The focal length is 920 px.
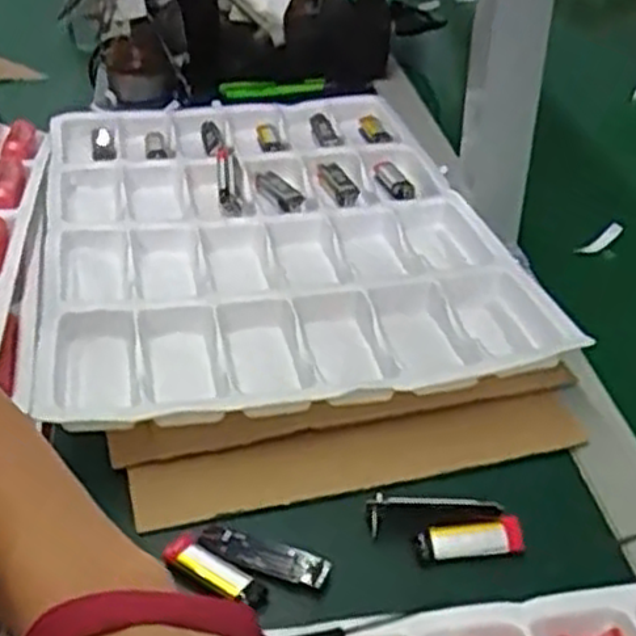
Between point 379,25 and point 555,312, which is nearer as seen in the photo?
point 555,312

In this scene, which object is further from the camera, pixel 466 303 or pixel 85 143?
pixel 85 143

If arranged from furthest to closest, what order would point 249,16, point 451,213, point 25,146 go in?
point 249,16, point 25,146, point 451,213

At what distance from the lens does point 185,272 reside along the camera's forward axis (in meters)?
0.67

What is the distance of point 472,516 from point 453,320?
15.9 centimetres

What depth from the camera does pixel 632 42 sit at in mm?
1366

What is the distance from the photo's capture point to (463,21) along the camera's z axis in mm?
1273

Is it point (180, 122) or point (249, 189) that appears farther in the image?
point (180, 122)

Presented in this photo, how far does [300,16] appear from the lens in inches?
38.67

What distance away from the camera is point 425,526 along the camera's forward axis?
47.1 cm

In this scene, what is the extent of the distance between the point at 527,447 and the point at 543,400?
0.04m

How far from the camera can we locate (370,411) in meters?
0.54

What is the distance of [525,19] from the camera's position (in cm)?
66.0

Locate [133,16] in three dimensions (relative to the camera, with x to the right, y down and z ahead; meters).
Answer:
(-0.180, -0.293, 0.907)

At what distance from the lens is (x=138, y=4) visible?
904mm

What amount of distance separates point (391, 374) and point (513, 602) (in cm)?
16.4

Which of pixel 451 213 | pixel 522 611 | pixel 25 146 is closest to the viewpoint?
pixel 522 611

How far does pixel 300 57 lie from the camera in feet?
3.37

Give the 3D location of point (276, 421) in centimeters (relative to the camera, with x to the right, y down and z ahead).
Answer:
(-2.4, 6.0, 52.9)

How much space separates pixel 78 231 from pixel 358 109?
327 mm

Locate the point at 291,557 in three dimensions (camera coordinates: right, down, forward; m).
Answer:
(-0.013, 0.121, 0.458)

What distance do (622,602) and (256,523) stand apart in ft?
0.60

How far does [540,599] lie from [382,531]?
0.09 metres
